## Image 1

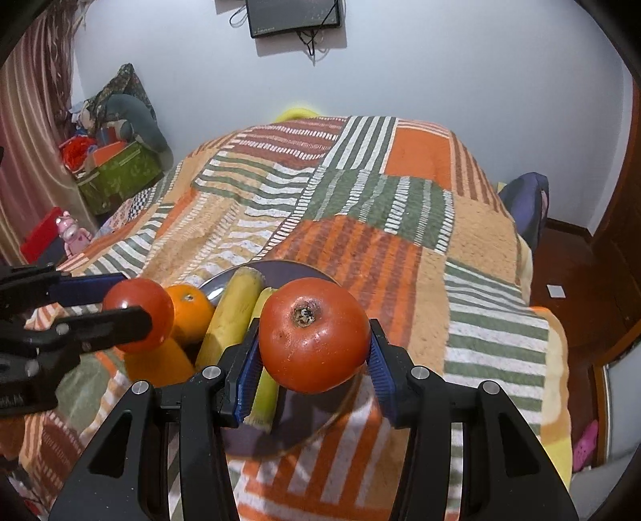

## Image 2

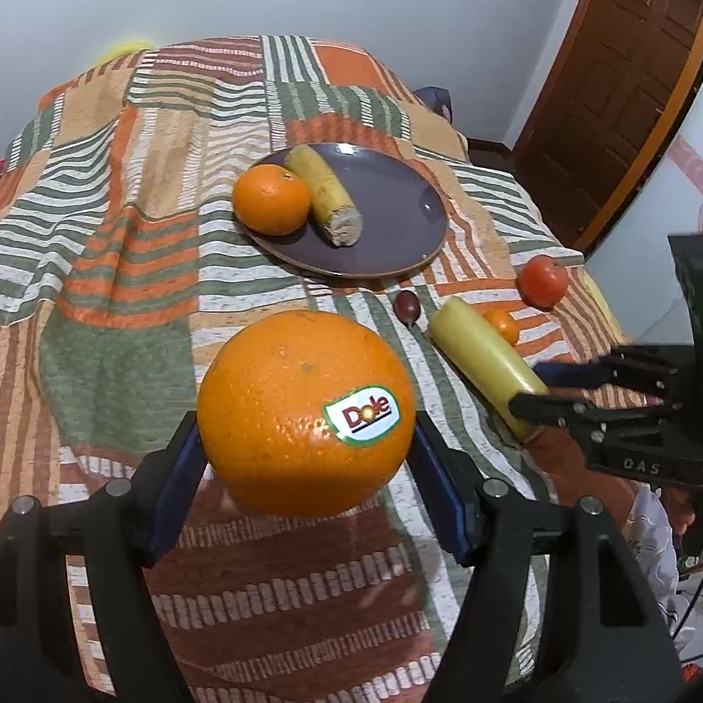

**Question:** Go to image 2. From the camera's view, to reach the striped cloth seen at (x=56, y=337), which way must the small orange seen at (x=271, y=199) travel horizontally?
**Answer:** left

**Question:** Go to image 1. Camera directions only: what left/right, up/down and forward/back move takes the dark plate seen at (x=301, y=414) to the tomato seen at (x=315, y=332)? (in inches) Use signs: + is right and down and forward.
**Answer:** [+0.4, -3.2, -2.6]

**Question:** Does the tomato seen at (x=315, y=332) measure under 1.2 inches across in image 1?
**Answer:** no

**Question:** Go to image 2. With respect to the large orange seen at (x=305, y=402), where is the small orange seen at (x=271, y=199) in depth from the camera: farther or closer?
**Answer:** farther

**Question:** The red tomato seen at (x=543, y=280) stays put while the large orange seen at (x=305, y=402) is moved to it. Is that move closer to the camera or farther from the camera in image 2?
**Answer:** farther

